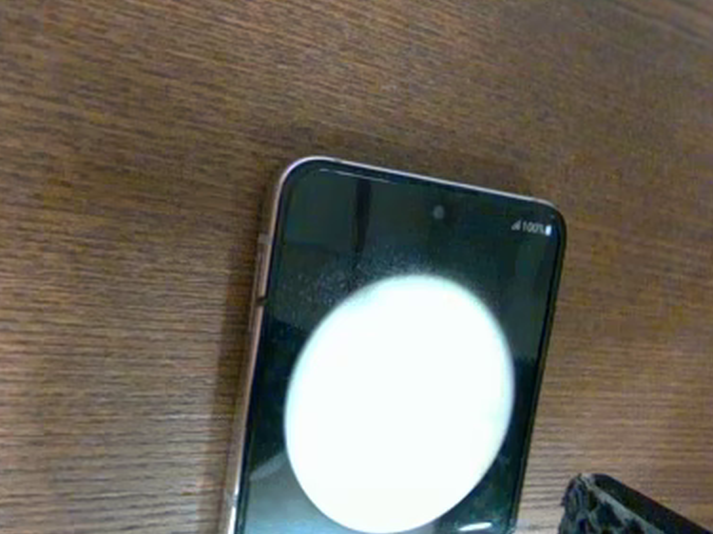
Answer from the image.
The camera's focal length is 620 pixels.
- lens-to-spot at (664, 481) distance: 186 mm
- distance to the spot at (569, 447) minus distance to the spot at (291, 297): 48 mm
- the spot at (662, 529) or the spot at (154, 209) in front: the spot at (662, 529)
- viewer distance to the spot at (141, 166): 110 mm
- depth to the spot at (525, 73): 149 mm
